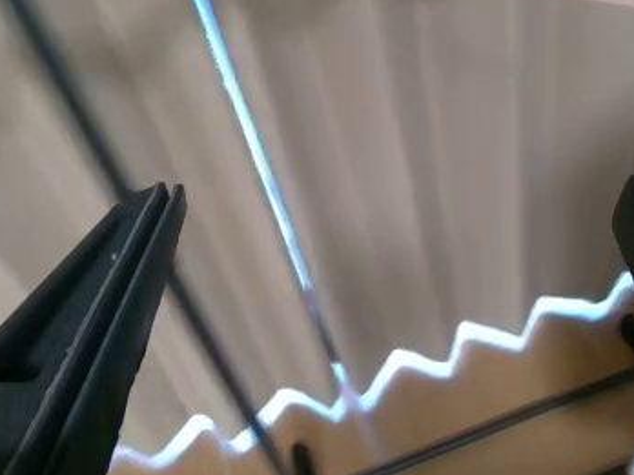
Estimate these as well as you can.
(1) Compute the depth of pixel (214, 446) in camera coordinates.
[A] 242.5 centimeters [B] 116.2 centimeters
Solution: B
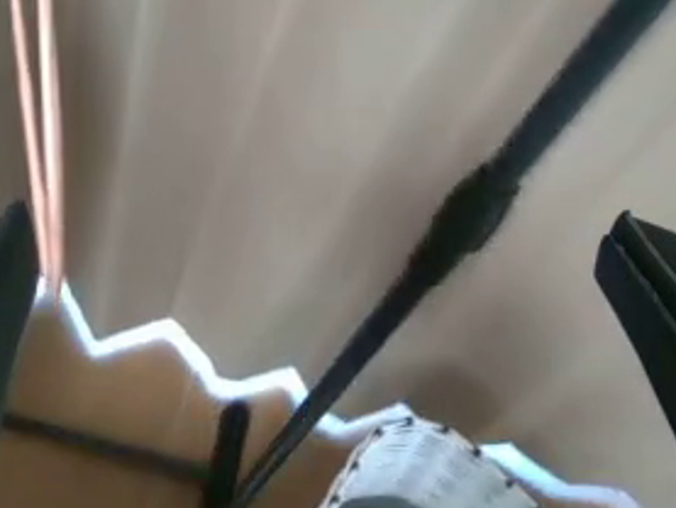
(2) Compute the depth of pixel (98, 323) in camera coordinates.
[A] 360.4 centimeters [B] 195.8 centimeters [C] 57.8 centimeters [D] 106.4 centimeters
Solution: D
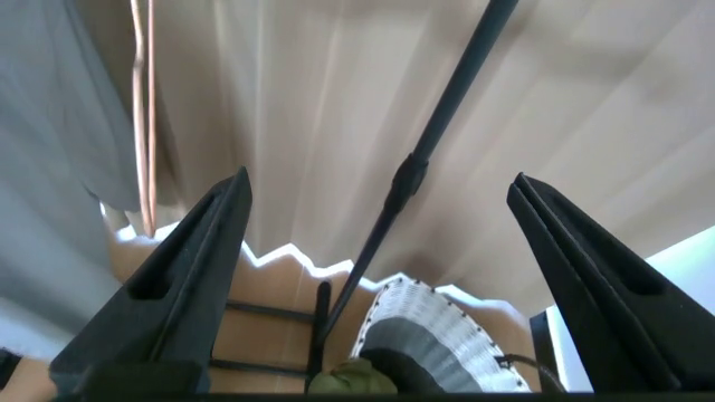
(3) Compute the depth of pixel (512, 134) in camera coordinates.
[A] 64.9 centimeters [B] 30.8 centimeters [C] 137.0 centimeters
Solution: A
